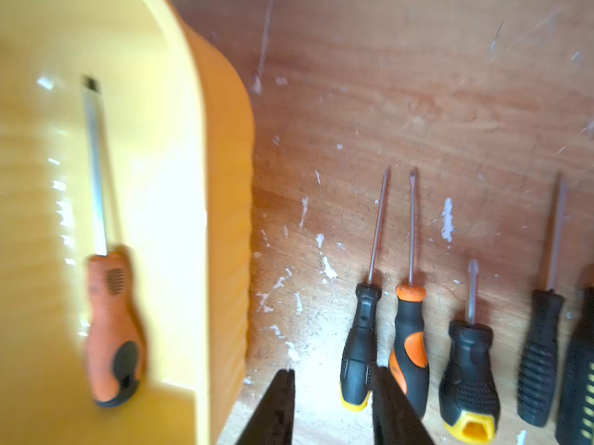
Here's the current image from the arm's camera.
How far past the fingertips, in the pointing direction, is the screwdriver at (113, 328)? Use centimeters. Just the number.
7.0

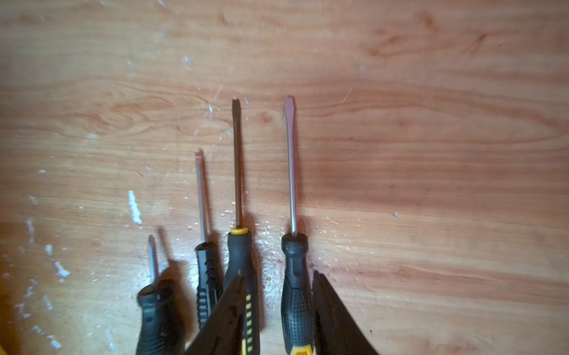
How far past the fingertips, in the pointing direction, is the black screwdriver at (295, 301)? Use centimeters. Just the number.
2.6

